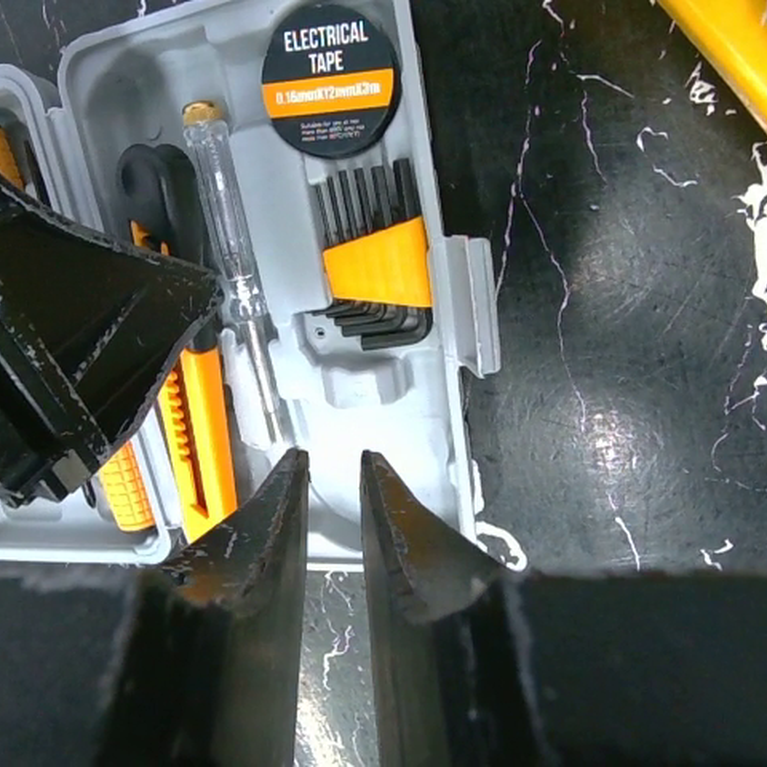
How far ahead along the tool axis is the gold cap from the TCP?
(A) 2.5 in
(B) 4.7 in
B
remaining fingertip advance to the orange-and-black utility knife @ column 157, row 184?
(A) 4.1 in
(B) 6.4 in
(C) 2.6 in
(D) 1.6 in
A
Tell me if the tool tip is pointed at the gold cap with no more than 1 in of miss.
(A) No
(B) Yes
A
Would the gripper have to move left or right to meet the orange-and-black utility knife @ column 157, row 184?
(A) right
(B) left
B
